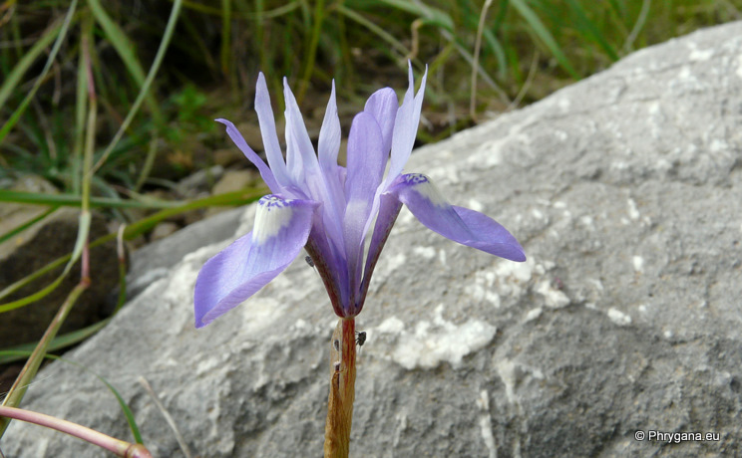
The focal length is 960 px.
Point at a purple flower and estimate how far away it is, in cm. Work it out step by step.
Pixel: (335, 204)
Endpoints: (200, 270), (422, 174)
Apparent size = √((422 − 200)² + (270 − 174)²) = 242 px
True size ≈ 4.2 cm
Distance = focal length × true size ÷ apparent size = 960 × 4.2 ÷ 242 = 16.7 cm
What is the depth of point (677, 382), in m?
0.215
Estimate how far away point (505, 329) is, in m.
0.231
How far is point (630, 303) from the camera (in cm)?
23.1
